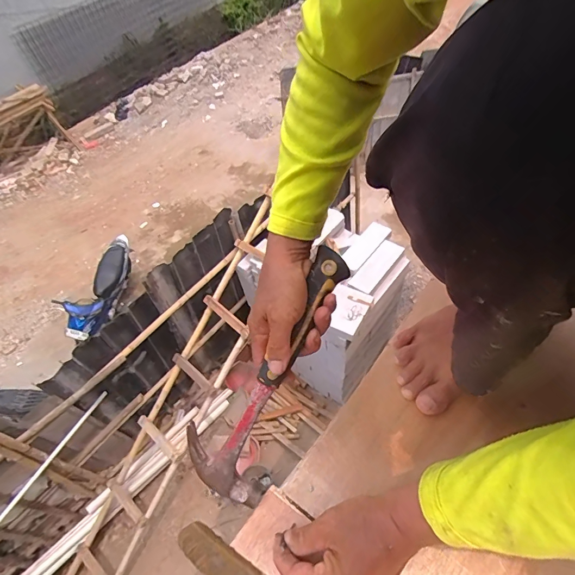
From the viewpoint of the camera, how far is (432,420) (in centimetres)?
44.0

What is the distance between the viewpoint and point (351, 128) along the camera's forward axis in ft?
1.19

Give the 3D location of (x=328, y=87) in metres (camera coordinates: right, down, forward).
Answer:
(0.037, -0.178, 0.345)

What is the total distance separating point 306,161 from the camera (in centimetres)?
36.5

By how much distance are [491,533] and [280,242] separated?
0.29m

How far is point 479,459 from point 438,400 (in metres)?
0.15

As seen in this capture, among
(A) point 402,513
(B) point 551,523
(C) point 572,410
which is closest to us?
(B) point 551,523

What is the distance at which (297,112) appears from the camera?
1.192 feet

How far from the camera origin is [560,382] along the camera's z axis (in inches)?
18.74

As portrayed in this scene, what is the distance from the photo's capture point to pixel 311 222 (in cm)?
39.1

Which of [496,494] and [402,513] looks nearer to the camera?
[496,494]

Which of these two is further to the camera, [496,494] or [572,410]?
[572,410]

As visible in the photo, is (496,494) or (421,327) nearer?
(496,494)

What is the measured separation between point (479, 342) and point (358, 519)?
0.667 ft

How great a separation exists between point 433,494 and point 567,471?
0.10 m

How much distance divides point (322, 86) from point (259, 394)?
0.30 meters

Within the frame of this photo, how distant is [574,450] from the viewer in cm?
23.1

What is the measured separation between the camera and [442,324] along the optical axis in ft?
1.57

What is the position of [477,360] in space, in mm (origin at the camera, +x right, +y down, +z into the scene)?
(186, 71, 379)

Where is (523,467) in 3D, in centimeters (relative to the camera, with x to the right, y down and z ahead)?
(15.3, 11.7, 25.0)

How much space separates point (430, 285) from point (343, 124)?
0.28 meters

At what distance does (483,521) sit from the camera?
269mm

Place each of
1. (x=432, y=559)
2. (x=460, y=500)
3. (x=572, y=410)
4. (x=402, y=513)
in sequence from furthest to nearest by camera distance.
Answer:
(x=572, y=410)
(x=432, y=559)
(x=402, y=513)
(x=460, y=500)
